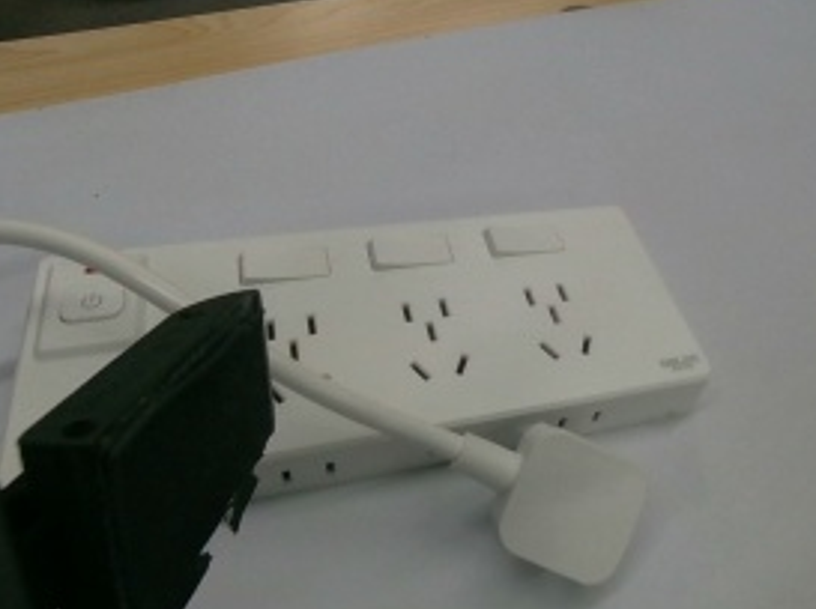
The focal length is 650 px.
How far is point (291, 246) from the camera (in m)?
0.230
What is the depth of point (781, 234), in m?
0.314
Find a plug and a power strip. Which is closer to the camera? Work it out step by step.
Plug: at (569, 488), depth ≈ 17.6 cm
Power strip: at (500, 323), depth ≈ 22.1 cm
Comparison: 17.6 < 22.1
Closer to the camera: plug
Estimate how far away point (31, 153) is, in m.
0.274
